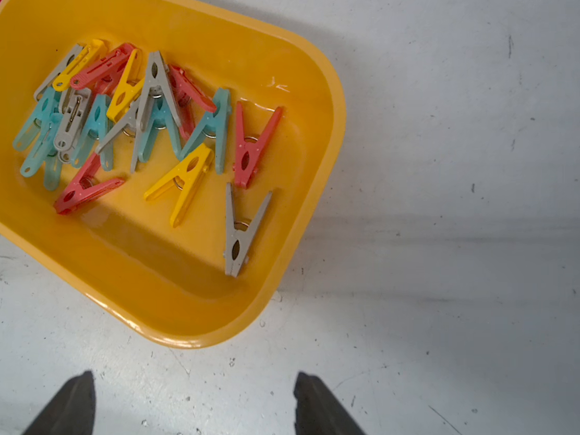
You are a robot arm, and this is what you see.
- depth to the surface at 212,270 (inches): 9
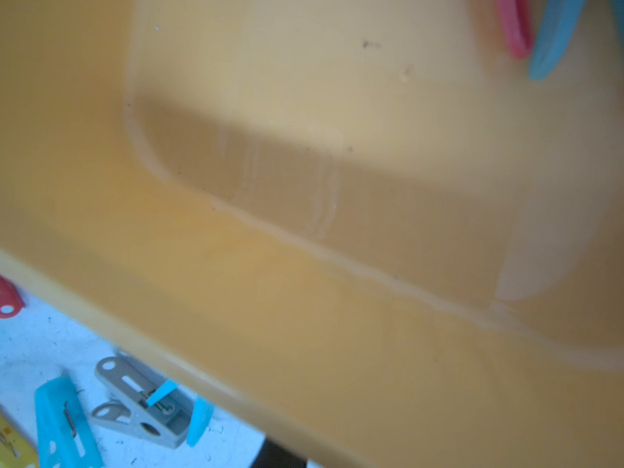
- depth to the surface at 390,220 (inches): 4
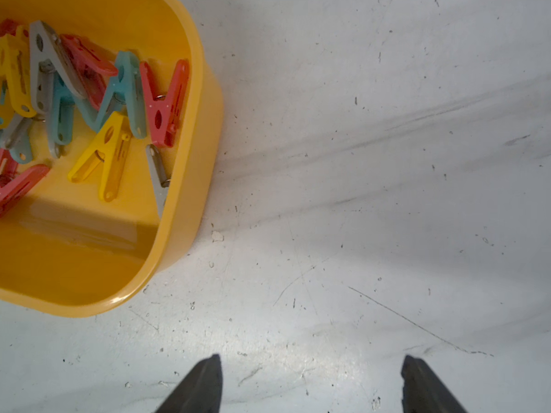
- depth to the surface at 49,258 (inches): 9
